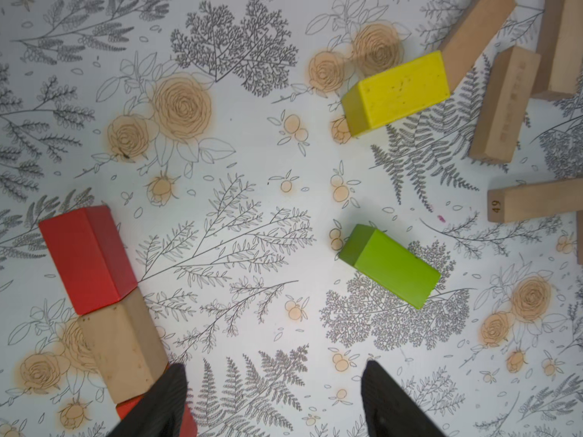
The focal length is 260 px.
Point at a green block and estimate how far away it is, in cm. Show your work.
Pixel: (390, 266)
Edges: (377, 283), (402, 246)
Apparent size = √((402 − 377)² + (283 − 246)²) = 45 px
True size ≈ 2.9 cm
Distance = focal length × true size ÷ apparent size = 260 × 2.9 ÷ 45 = 16.8 cm
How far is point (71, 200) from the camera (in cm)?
17.8
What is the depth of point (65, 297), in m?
0.185
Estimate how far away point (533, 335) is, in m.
0.233
